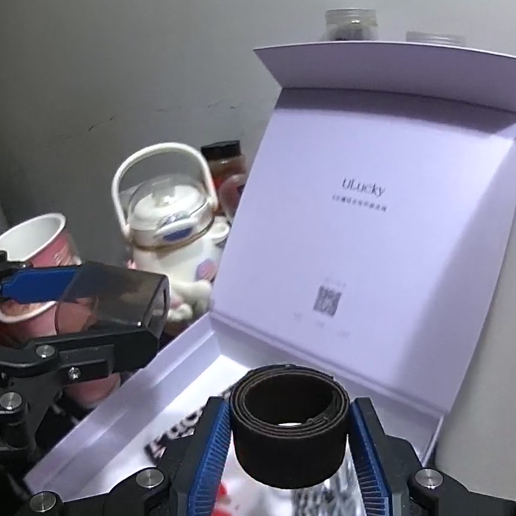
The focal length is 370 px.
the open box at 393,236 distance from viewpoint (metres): 0.252
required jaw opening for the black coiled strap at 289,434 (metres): 0.037
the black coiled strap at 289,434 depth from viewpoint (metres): 0.104
